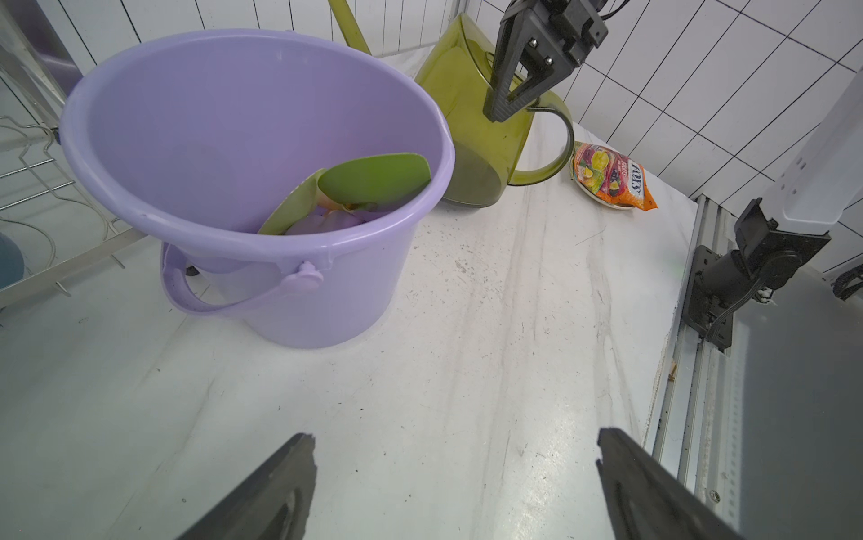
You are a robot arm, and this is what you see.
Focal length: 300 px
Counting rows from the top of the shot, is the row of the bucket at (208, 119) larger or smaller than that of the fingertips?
smaller

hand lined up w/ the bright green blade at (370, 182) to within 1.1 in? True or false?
false

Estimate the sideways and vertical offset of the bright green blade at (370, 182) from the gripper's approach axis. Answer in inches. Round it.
2 in to the left, then 2 in up

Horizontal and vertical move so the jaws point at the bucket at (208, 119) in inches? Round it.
7 in to the left, then 3 in up

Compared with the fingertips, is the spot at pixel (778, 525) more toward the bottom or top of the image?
bottom

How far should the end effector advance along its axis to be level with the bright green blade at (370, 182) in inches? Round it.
about 6 in

